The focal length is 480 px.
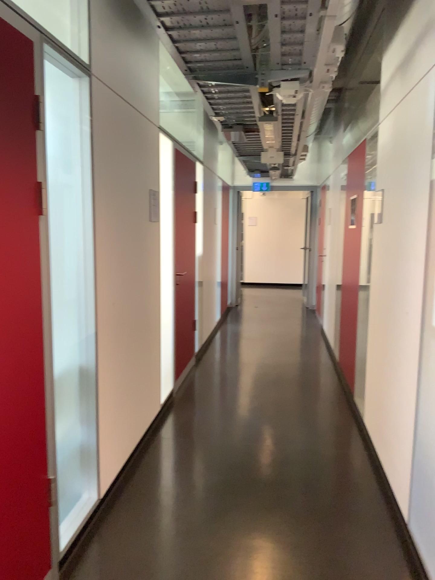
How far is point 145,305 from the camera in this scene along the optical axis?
3.29m

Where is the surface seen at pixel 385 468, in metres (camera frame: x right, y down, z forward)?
(0.91, 0.98, 2.63)

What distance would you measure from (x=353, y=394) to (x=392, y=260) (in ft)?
5.23

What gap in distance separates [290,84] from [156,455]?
2417 mm

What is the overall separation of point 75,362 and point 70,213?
72 cm

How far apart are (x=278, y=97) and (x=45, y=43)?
1607 mm

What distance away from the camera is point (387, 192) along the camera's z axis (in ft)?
9.16

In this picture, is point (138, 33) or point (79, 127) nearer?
point (79, 127)

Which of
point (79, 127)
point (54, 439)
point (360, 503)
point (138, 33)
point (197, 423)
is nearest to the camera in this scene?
point (54, 439)

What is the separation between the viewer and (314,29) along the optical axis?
7.05 ft

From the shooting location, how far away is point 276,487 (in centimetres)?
272

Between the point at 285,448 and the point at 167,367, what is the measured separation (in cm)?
123

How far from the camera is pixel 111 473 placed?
2.61 metres

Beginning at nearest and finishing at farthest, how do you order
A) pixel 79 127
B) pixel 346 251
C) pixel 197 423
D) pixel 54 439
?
pixel 54 439, pixel 79 127, pixel 197 423, pixel 346 251

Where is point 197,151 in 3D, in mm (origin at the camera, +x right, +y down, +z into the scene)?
(-210, -1346, 4773)

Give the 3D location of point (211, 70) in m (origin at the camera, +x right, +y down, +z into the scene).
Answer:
(-0.04, -1.20, 2.66)

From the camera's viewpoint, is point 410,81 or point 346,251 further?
point 346,251

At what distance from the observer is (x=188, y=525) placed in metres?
2.38

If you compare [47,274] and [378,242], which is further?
[378,242]

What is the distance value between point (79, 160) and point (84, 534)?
1.76m

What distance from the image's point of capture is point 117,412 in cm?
270

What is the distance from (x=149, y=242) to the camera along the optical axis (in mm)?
3328

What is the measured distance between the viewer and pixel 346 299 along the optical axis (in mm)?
4184
